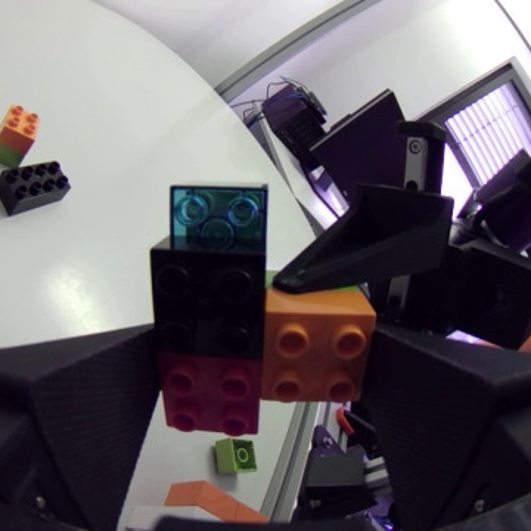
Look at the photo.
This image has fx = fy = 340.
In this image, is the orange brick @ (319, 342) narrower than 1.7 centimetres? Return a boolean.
False

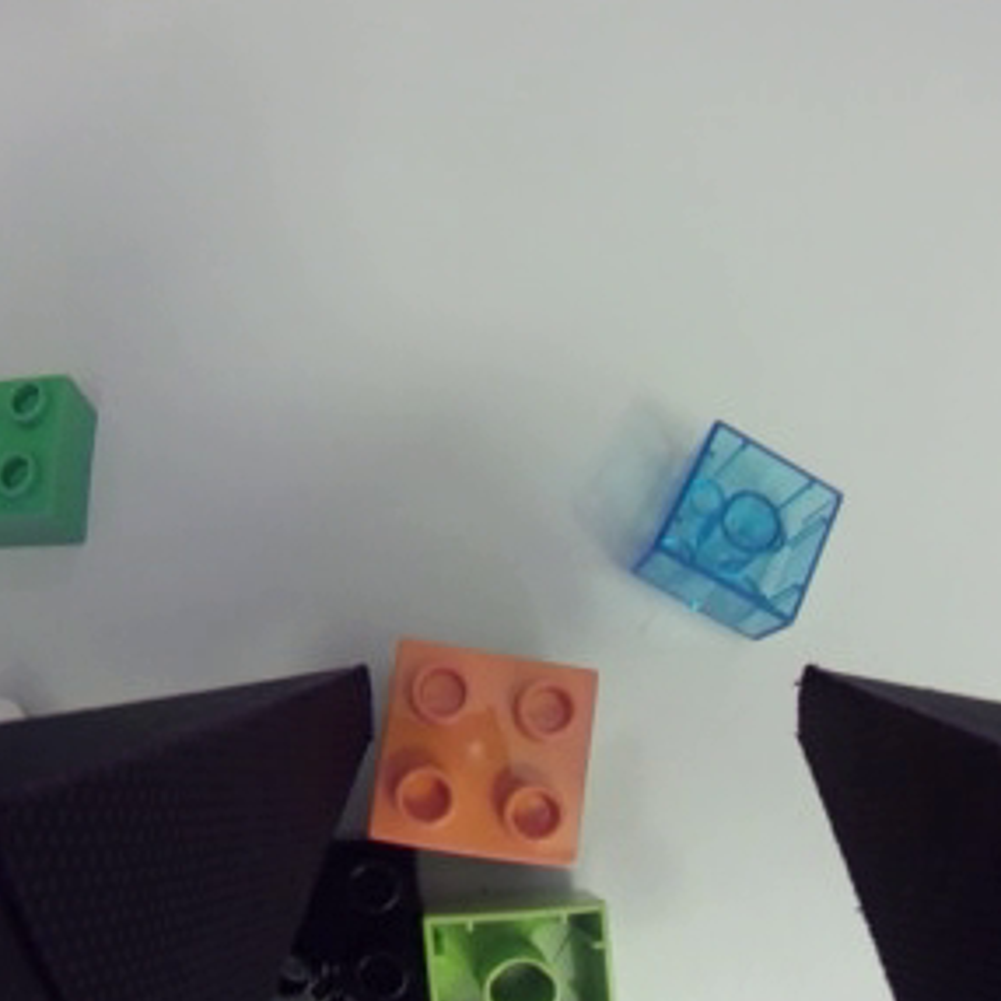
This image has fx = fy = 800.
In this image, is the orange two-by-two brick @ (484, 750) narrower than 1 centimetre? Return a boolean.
False

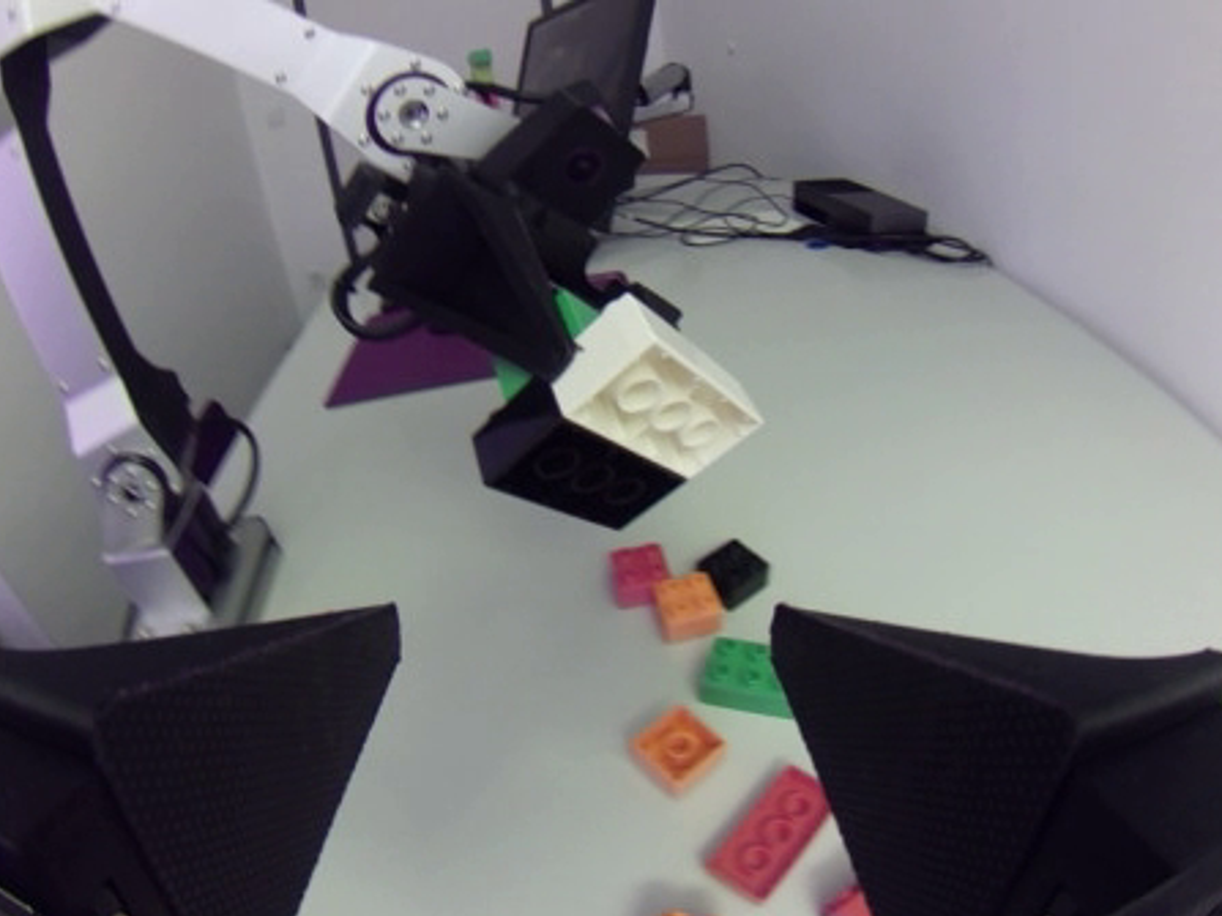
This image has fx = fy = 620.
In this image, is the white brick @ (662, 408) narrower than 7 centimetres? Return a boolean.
True

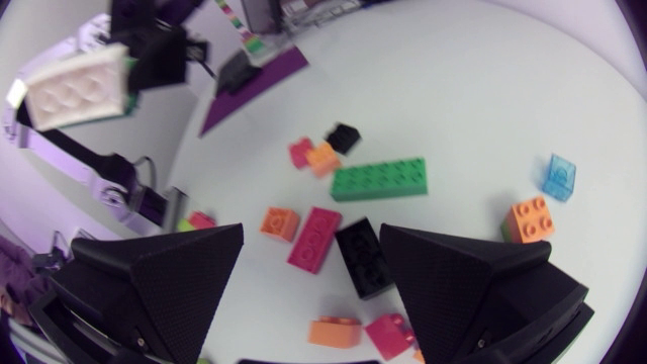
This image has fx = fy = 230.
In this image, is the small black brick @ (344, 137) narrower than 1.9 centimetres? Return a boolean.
False

